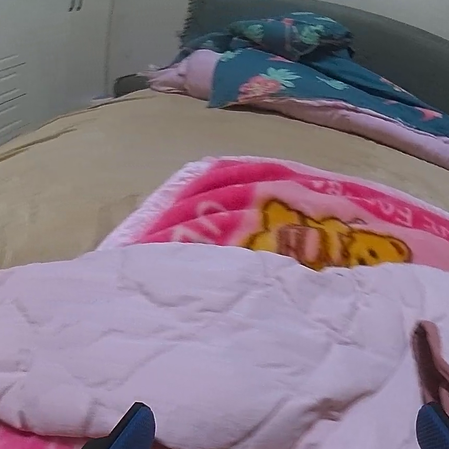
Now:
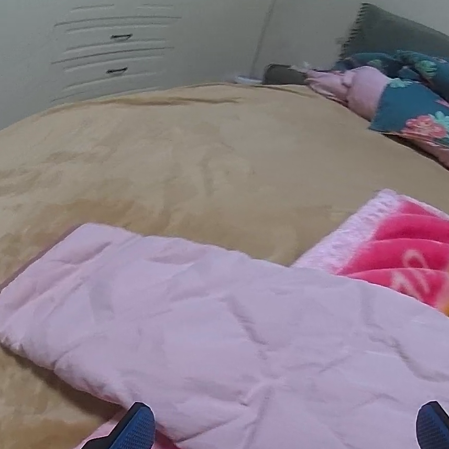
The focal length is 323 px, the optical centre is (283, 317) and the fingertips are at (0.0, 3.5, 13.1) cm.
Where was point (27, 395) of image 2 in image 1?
out of view
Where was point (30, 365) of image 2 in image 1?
out of view
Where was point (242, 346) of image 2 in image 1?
[22, 329]
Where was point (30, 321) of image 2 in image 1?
out of view
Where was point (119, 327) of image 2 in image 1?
out of view
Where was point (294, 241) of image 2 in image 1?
[94, 235]
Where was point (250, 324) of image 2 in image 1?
[26, 311]
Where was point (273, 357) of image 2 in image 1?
[43, 330]
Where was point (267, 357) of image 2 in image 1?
[39, 331]
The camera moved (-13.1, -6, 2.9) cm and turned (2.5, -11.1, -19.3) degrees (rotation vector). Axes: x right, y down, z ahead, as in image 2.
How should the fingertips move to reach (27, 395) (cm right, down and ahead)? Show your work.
Match in image 1: out of view, so can't triangulate
Depth by eye ≈ 17.1 cm
Right of the camera ≈ -18.2 cm
Down from the camera ≈ 5.5 cm
From the fingertips = (right, down, depth) - fingertips = (-18.2, 5.5, 17.1) - (0.0, 3.5, 13.1) = (-18.2, 2.0, 4.0) cm
Between the fingers? no
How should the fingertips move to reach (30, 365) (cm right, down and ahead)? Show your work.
Match in image 1: out of view, so can't triangulate
Depth by eye ≈ 18.5 cm
Right of the camera ≈ -19.0 cm
Down from the camera ≈ 3.6 cm
From the fingertips = (right, down, depth) - fingertips = (-19.0, 3.6, 18.5) - (0.0, 3.5, 13.1) = (-19.0, 0.1, 5.4) cm
Between the fingers? no
